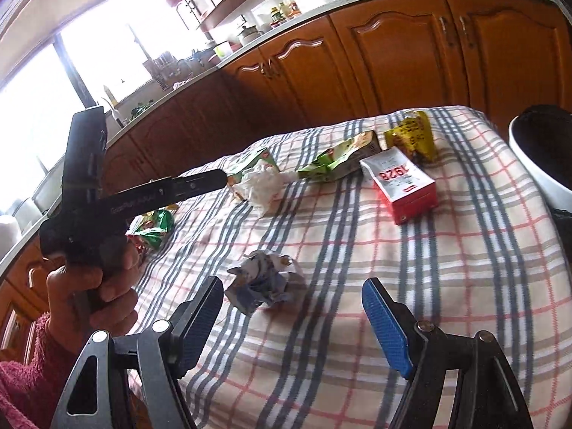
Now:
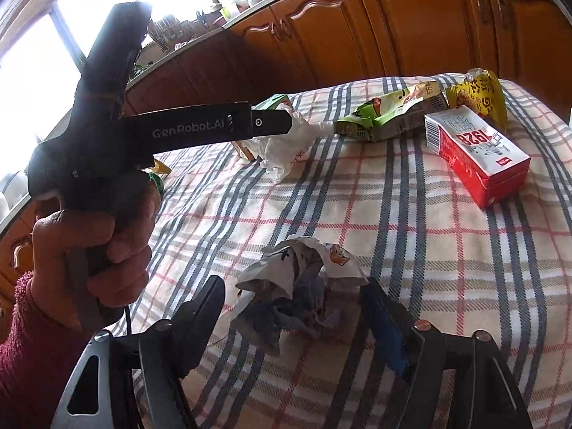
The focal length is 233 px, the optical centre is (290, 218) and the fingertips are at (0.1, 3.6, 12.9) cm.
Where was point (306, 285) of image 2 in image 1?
[269, 278]
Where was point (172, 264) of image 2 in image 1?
[186, 277]
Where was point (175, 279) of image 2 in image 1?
[189, 287]
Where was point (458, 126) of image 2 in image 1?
[384, 165]
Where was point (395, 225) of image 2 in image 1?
[333, 241]
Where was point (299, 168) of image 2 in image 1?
[275, 206]
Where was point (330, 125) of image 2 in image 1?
[296, 173]
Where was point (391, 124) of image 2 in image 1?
[340, 168]
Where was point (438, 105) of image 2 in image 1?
[374, 149]
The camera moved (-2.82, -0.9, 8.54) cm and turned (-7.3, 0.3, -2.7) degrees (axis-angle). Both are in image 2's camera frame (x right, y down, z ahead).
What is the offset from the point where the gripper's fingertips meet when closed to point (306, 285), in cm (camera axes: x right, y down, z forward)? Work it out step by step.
In image 1: (269, 278)
Lens distortion: small
With the camera's turn undone = (269, 278) rotated by (7.3, -0.3, 2.7) degrees = (266, 246)
Disparity in x = 266 - 306 = -40 px
Pixels from centre = 266 - 290 = -24 px
Depth = (focal length * move right - pixels from centre * move ahead) / disparity = (233 * (-2.82) - (-24) * 8.54) / (-40) = (-657.06 - (-204.96)) / (-40) = -452.1 / (-40) = 11.3 cm
Right of the camera ≈ 0.8 cm
Down from the camera ≈ 3.4 cm
From the fingertips = (right, down, depth) - fingertips = (0.8, 3.4, 11.3) - (0.1, 3.6, 12.9) = (0.7, -0.2, -1.6) cm
Between the fingers? yes
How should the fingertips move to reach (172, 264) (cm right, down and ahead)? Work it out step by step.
In image 1: (186, 277)
Lens distortion: too large to triangulate
Estimated depth ≈ 20.8 cm
Right of the camera ≈ -11.9 cm
Down from the camera ≈ 4.6 cm
From the fingertips = (right, down, depth) - fingertips = (-11.9, 4.6, 20.8) - (0.1, 3.6, 12.9) = (-12.0, 1.0, 7.9) cm
Between the fingers? no
